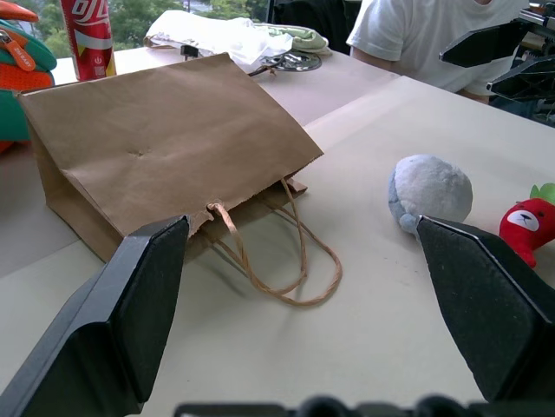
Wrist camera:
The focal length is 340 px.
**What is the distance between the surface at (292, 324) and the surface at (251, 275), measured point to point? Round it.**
0.05 metres

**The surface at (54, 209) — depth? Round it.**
0.27 metres

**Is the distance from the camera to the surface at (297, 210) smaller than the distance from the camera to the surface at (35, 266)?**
no

